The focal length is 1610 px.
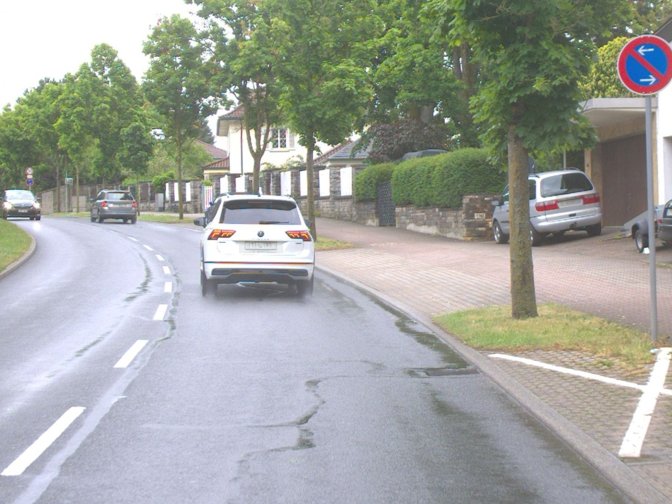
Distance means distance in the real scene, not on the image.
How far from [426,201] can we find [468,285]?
1033 inches

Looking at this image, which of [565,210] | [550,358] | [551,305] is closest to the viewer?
[550,358]

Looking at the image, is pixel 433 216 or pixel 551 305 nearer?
pixel 551 305

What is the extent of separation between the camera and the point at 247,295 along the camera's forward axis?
24682 mm

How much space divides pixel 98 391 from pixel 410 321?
801cm

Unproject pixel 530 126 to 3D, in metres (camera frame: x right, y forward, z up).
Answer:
(2.29, 18.94, 1.47)

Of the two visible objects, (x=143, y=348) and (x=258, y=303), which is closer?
(x=143, y=348)

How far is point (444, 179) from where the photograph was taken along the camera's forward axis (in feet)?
160

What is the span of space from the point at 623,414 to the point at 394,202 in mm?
45556

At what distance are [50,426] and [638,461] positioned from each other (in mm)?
3982

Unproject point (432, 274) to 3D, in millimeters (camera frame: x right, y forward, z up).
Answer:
(1749, 29045, -401)

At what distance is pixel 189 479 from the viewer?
29.2ft

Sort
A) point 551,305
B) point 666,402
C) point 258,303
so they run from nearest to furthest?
point 666,402 → point 551,305 → point 258,303

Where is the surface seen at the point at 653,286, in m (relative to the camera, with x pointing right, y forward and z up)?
(4.64, 23.53, -0.50)

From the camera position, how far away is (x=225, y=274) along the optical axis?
25.2 metres

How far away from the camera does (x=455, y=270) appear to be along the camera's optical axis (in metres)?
29.4

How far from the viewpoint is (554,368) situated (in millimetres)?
14231

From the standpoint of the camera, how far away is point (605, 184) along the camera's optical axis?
38.9 m

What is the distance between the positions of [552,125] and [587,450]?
9.31 meters

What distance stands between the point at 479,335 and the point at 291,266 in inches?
317

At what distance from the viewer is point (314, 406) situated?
12058 millimetres

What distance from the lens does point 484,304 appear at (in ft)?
68.4

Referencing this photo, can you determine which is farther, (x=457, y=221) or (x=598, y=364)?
(x=457, y=221)
